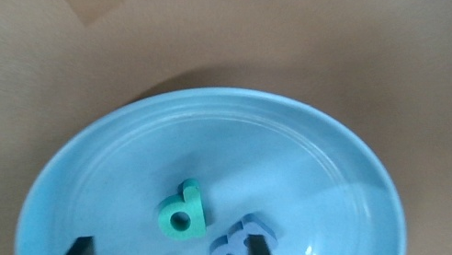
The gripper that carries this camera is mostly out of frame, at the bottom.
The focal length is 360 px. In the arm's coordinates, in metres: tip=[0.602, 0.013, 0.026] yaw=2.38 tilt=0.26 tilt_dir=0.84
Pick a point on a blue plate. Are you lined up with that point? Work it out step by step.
Blue plate: at (209, 194)
Spot straight below the gripper: (173, 219)
Error right in the picture: about 0.019 m
Error up in the picture: about 0.010 m
Picture right, in the arm's axes = (cos(yaw), sin(yaw)) = (cos(2.38), sin(2.38)) = (-0.724, 0.690)
Picture up, in the arm's axes = (-sin(yaw), cos(yaw)) = (-0.690, -0.724)
Move = error right * picture right + error up * picture up = 0.019 * (-0.724, 0.690) + 0.010 * (-0.690, -0.724) = (-0.021, 0.006) m
Target = tip + move = (0.602, 0.013) + (-0.021, 0.006) = (0.581, 0.019) m
Length of the move = sqrt((-0.021)^2 + 0.006^2) = 0.022 m
Lined up (within 0.02 m)? 0.022 >= 0.02, so no
